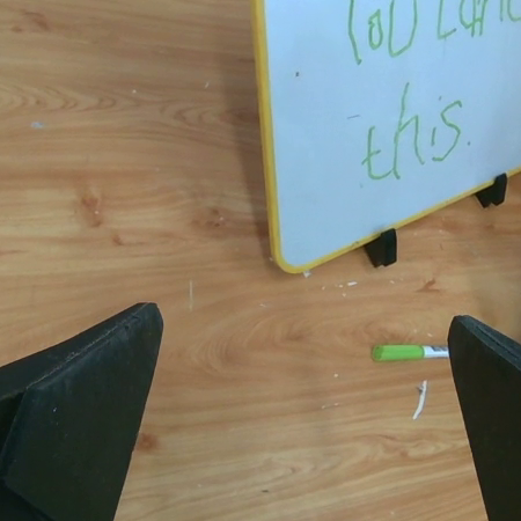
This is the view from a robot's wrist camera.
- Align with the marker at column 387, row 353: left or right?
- For the marker at column 387, row 353, it's right.
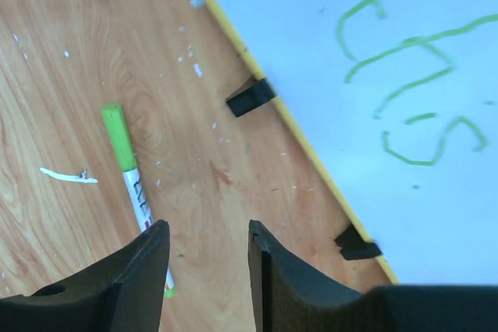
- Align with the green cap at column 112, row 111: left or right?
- For the green cap at column 112, row 111, it's left.
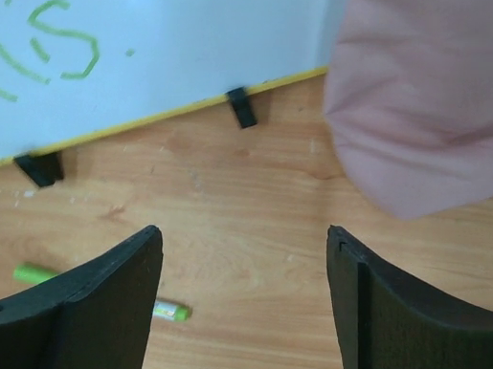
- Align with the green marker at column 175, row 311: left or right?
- For the green marker at column 175, row 311, it's left.
